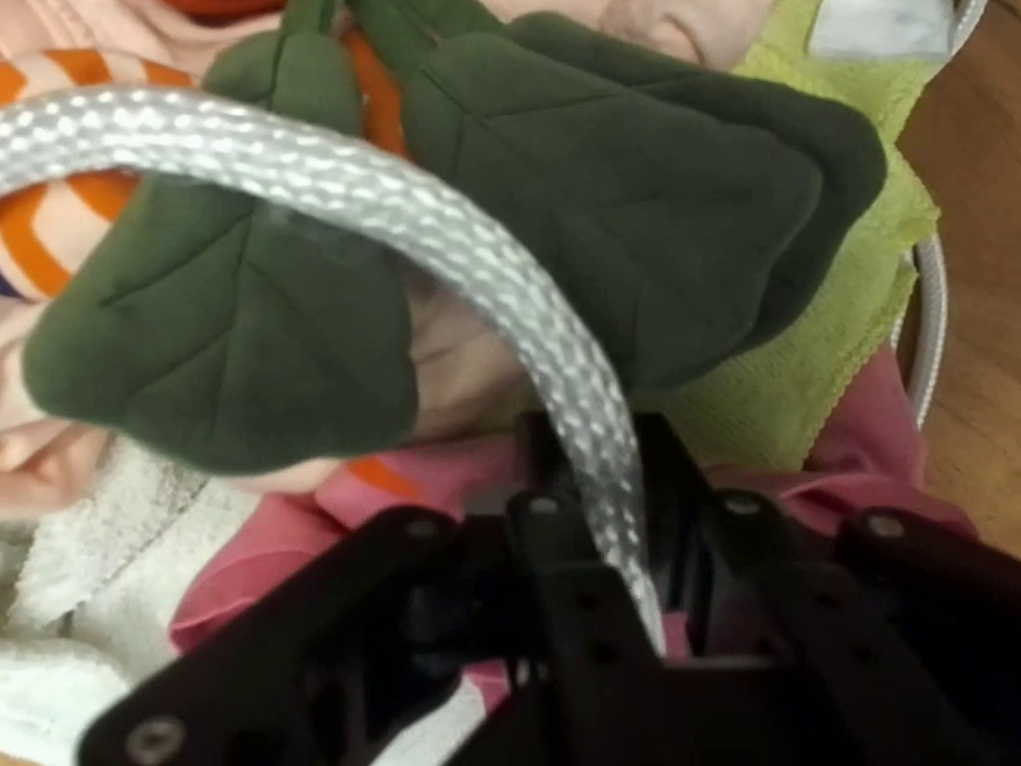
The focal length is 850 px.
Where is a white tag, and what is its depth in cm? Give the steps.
Position in the image: (883, 20)
Edges: (817, 20), (954, 22)
Span in the image = √((954 - 817)² + (22 - 20)²) = 137 px
Real span ≈ 3.2 cm
Depth = focal length × real span / span in the image = 850 × 3.2 / 137 = 19.9 cm
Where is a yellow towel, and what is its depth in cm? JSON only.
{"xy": [748, 415], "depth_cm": 19.2}
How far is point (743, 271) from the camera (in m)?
0.140
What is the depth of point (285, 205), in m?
0.140
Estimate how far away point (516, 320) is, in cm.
13.7
